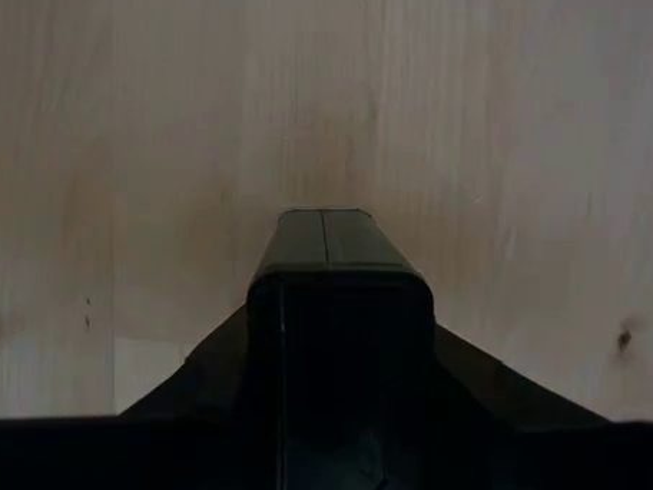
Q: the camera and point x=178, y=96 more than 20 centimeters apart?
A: no
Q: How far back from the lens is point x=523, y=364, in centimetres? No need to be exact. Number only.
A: 17
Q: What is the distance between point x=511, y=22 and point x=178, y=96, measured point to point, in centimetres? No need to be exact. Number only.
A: 11
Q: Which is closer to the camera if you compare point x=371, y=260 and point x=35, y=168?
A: point x=371, y=260
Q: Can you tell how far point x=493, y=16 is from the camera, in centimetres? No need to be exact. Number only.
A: 15
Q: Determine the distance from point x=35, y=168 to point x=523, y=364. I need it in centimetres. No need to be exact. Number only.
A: 19
